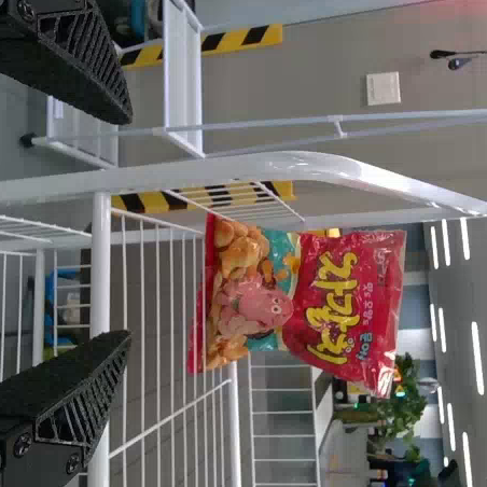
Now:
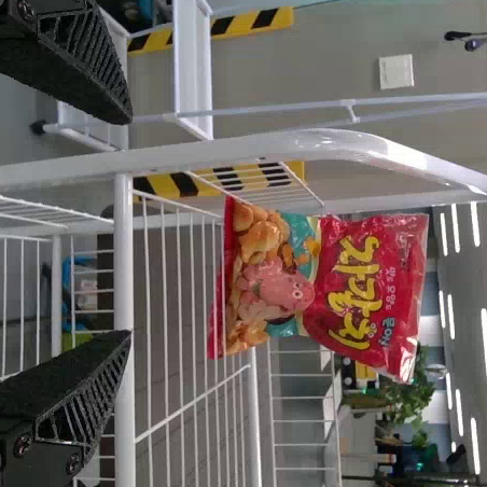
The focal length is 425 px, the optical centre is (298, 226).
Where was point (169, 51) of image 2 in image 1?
[160, 65]
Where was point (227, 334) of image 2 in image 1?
[207, 349]
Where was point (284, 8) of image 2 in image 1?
[275, 25]
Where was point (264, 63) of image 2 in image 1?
[254, 78]
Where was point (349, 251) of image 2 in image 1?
[328, 267]
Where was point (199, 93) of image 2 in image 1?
[189, 107]
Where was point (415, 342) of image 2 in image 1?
[393, 356]
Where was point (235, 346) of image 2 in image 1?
[215, 361]
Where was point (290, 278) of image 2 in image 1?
[269, 293]
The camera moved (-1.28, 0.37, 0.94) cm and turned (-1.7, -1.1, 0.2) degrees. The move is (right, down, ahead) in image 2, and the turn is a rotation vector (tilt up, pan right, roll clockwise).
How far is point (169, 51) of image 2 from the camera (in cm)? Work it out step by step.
In image 1: (160, 65)
Lens distortion: small
Corrected for the turn = (160, 65) rotated by (1.7, 1.1, -0.2) degrees = (167, 52)
Parallax in x = 167 - 169 = -2 px, too small to triangulate
Estimated depth ≈ 175.2 cm
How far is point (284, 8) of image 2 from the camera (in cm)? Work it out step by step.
In image 1: (275, 25)
Lens distortion: small
Corrected for the turn = (275, 25) rotated by (1.7, 1.1, -0.2) degrees = (282, 10)
Parallax in x = 282 - 284 = -2 px, too small to triangulate
Estimated depth ≈ 166.7 cm
